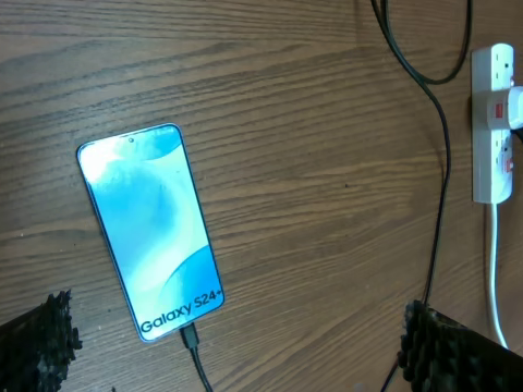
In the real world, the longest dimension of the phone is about 6 inches.
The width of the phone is 3 inches.
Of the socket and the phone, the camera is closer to the phone.
